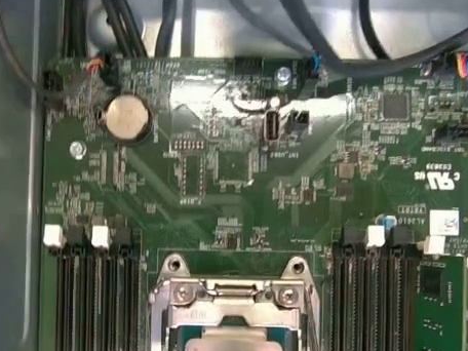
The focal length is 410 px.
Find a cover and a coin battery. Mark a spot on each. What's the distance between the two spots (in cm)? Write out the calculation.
Cover: pixel (233, 295), depth ≈ 17.9 cm
Coin battery: pixel (127, 117), depth ≈ 18.3 cm
Difference across the image ≈ 9.2 cm
Depth difference = 18.3 - 17.9 = 0.4 cm
Total distance = √(difference across the image² + depth difference²) = √(9.2² + 0.4²) = 9.2 cm
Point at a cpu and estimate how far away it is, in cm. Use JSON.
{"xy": [228, 350], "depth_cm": 17.2}
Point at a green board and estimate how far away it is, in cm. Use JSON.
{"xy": [233, 173], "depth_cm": 18.7}
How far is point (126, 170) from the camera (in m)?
0.19
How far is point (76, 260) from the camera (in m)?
0.18
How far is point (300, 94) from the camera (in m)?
0.19
